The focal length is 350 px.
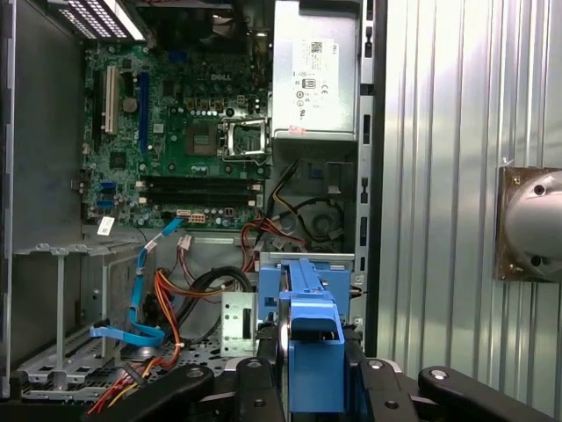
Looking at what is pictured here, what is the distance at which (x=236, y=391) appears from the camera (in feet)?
0.321

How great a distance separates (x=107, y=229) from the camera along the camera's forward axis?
405mm

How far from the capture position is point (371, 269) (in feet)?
1.013

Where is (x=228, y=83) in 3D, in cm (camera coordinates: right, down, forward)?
(-6.9, -17.3, 45.6)

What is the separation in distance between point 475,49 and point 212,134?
382mm

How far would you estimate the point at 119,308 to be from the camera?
36.4cm

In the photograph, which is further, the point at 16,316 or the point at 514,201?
the point at 514,201

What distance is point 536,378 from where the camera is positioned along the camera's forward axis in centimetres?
48.4

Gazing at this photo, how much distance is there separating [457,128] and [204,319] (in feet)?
1.433

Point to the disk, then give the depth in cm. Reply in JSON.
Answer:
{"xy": [309, 338], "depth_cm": 13.5}

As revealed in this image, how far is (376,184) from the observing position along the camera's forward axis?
0.309 meters

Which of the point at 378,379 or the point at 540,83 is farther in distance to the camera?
the point at 540,83

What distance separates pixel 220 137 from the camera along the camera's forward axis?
1.502ft

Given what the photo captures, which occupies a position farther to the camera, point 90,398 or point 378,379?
point 90,398

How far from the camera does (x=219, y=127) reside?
1.500ft

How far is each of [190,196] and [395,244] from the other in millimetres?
285

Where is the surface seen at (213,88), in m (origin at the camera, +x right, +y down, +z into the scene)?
(-0.088, -0.167, 0.456)

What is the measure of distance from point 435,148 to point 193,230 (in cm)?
35.0
